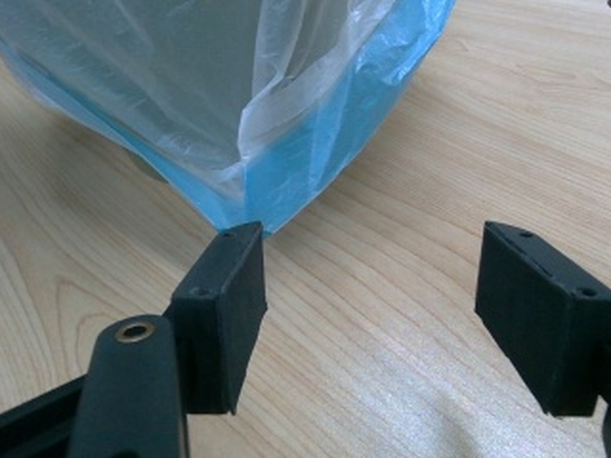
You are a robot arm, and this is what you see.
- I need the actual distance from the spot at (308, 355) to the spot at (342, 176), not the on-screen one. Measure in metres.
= 0.098
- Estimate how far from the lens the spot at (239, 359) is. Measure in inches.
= 3.2
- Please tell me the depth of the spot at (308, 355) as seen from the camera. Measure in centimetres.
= 15.0
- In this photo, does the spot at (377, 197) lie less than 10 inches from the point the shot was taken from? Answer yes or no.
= Yes.
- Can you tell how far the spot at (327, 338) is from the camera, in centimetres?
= 15.4
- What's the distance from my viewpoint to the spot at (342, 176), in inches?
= 8.4
